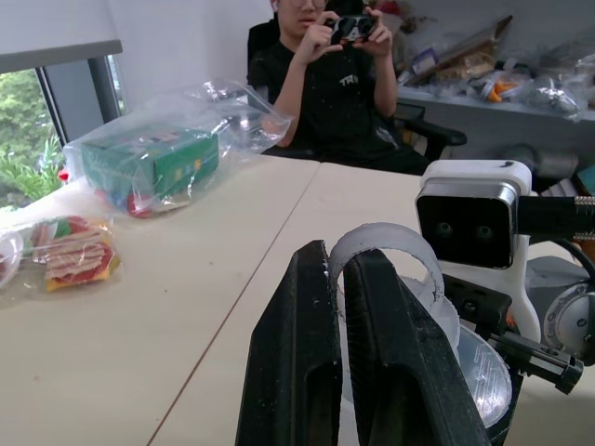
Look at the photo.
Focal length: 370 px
In camera coordinates, the point at (140, 424) has a depth of 26.8 cm.
The z-distance from the camera to the point at (497, 89) is 128.2 cm.
Comparing the point at (49, 278) with the point at (383, 48), the object at greater depth is the point at (383, 48).
